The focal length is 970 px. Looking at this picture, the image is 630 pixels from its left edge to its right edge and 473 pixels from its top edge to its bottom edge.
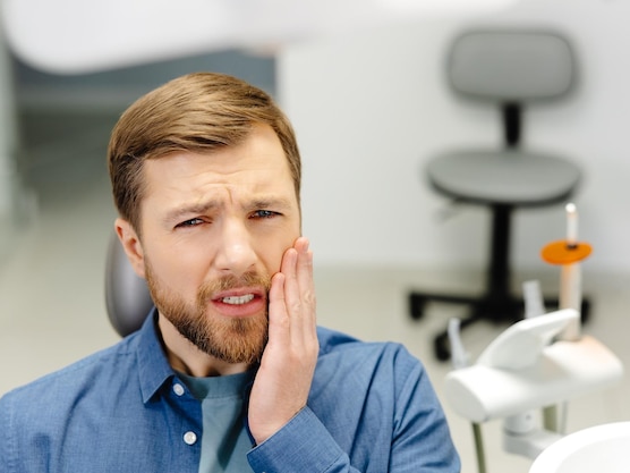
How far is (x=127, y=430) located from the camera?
1105 mm

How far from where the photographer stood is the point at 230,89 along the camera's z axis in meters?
1.05

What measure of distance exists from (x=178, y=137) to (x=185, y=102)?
44mm

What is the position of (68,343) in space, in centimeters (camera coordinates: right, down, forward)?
(-78, 34, 309)

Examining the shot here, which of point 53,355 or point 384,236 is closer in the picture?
point 53,355

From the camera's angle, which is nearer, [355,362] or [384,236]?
[355,362]

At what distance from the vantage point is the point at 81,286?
3.53 metres

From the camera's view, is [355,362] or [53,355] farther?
[53,355]

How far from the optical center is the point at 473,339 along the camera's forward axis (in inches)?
118

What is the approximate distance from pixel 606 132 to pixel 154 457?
2.57 meters

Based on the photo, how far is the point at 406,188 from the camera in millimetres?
3475

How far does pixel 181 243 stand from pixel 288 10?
546mm

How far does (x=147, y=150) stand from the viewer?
1039 millimetres

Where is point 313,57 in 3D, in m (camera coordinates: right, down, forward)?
(-0.01, -0.61, 3.34)

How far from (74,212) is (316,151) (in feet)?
4.60

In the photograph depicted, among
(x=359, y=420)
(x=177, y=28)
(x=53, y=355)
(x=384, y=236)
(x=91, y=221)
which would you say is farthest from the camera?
(x=91, y=221)

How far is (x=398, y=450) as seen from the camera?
1.10 metres

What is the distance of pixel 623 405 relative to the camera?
2.60 meters

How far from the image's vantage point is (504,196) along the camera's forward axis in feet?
9.19

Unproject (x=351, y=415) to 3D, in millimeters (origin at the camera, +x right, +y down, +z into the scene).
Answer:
(42, 205, 1117)

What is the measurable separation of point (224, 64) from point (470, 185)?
3.19 metres

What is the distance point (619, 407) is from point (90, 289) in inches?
73.8

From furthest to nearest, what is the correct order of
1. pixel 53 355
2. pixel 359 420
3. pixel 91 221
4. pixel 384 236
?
pixel 91 221
pixel 384 236
pixel 53 355
pixel 359 420
